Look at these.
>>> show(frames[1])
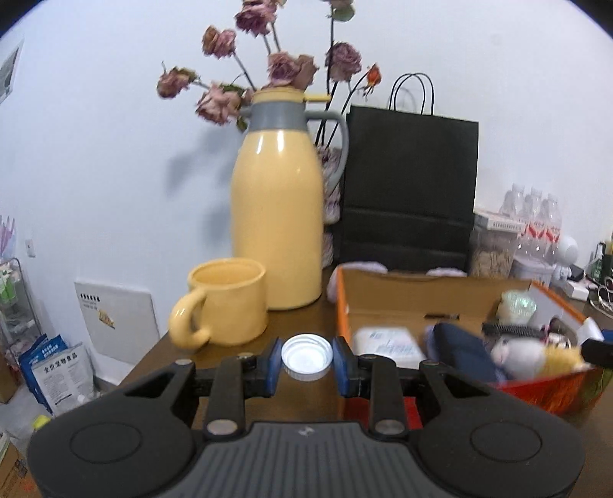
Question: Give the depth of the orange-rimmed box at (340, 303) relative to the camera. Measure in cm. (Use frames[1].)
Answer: 27.5 cm

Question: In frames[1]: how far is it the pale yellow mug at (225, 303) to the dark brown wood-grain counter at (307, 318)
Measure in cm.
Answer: 12.8 cm

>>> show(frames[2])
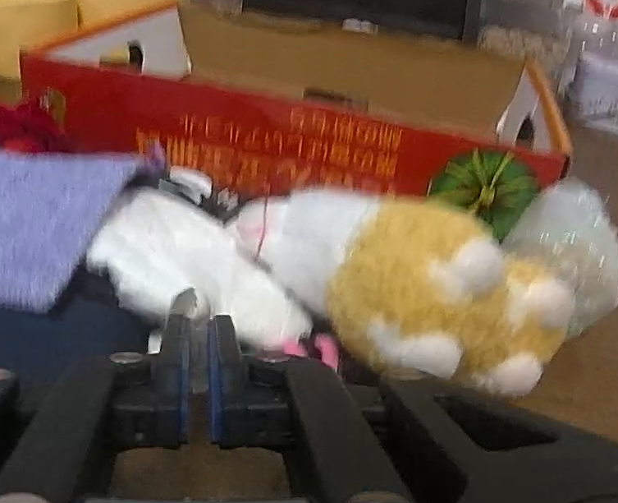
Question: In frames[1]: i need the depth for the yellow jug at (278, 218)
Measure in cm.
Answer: 36.6 cm

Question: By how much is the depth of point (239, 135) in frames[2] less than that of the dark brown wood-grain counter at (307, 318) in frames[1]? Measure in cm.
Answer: 6.3 cm

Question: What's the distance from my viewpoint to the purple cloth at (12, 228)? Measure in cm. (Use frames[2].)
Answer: 21.9 cm

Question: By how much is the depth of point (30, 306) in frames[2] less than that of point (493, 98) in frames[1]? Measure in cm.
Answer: 26.6 cm

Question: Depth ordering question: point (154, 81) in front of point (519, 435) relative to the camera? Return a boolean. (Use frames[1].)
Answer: false

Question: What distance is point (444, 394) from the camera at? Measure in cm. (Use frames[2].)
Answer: 8.7 cm

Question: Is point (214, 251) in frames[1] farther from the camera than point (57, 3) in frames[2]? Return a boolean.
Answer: true

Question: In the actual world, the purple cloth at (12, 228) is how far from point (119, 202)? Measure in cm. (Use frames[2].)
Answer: 4.7 cm

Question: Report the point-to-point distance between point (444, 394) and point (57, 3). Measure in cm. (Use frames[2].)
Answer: 53.4 cm

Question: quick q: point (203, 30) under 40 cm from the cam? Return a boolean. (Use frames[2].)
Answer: false

